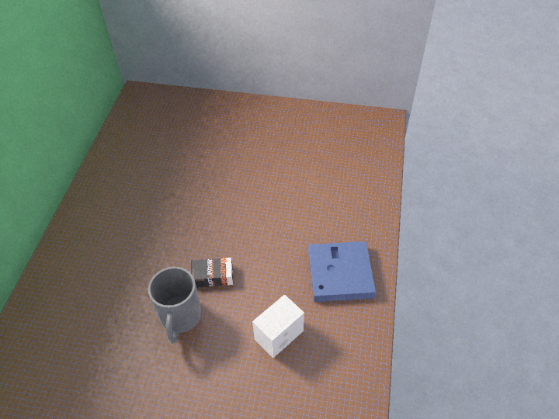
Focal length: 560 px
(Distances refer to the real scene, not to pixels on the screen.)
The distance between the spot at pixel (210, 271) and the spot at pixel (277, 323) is 0.175 m.
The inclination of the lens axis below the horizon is 52°.
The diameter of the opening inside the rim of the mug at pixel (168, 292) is 0.068 m.
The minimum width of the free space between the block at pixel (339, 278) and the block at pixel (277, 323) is 0.052 m.
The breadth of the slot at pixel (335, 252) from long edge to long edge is 0.014 m.
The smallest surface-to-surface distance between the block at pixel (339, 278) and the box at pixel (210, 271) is 0.142 m.
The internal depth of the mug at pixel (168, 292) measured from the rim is 0.088 m.
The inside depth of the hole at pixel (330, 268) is 0.004 m.
